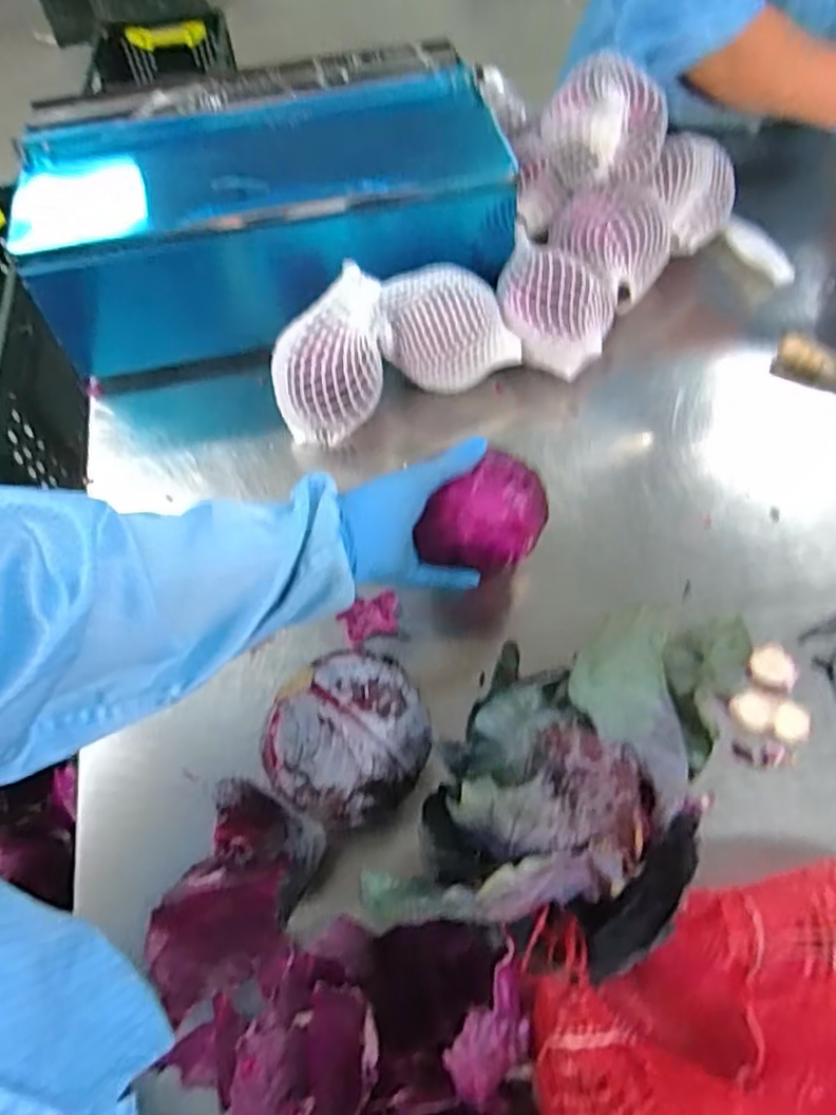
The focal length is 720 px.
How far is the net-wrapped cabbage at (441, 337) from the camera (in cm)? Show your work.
Opposite edges: (379, 341), (520, 342)
Physical size ≈ 14.7 cm
Size in the image = √((520 - 379)² + (342 - 341)²) = 141 px
Depth = focal length · physical size / size in the image = 720 · 14.7 / 141 = 75.1 cm
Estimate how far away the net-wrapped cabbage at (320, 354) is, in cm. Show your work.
Opposite edges: (344, 262), (344, 442)
Physical size ≈ 18.0 cm
Size in the image = 442 - 262 = 180 px
Depth = focal length · physical size / size in the image = 720 · 18.0 / 180 = 72.0 cm
